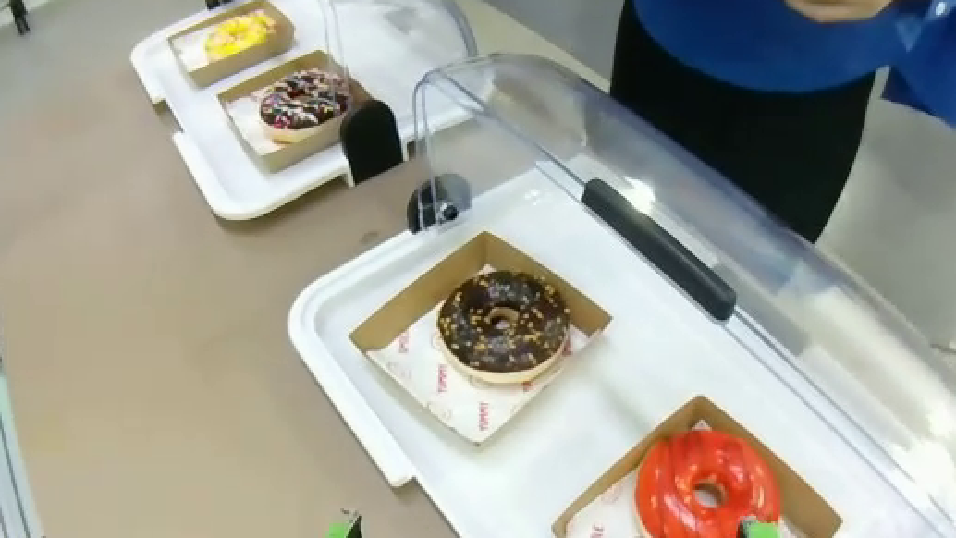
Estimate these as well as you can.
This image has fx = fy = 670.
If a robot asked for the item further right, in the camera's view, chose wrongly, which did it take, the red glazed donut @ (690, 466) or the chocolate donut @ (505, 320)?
the chocolate donut

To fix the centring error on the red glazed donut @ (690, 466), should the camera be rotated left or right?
right

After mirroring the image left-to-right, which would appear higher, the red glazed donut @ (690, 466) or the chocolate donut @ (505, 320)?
the chocolate donut

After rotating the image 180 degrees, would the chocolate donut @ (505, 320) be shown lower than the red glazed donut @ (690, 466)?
yes

